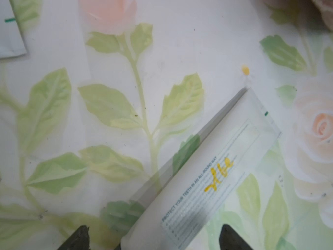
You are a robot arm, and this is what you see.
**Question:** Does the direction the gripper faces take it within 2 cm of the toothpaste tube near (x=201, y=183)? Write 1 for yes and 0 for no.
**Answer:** 0

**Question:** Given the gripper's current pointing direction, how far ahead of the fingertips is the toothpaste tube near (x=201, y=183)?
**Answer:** 3.4 cm

